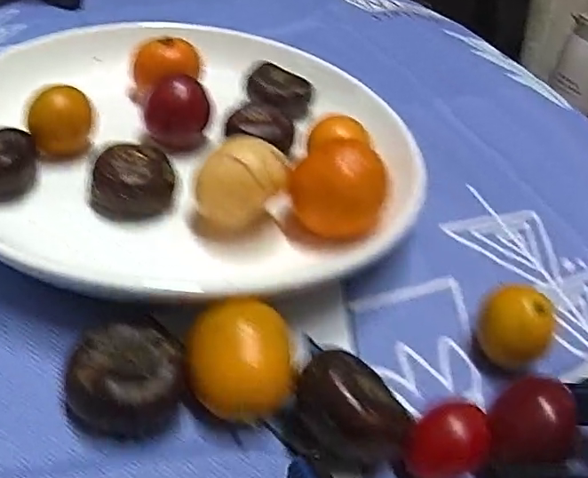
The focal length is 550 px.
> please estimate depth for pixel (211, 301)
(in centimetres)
17.9 centimetres
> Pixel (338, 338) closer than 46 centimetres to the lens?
Yes
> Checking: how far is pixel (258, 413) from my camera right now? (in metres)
0.165 metres
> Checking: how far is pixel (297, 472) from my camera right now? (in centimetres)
11.0 centimetres
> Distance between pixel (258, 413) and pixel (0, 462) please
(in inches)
3.3 inches
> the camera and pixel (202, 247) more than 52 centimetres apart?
No
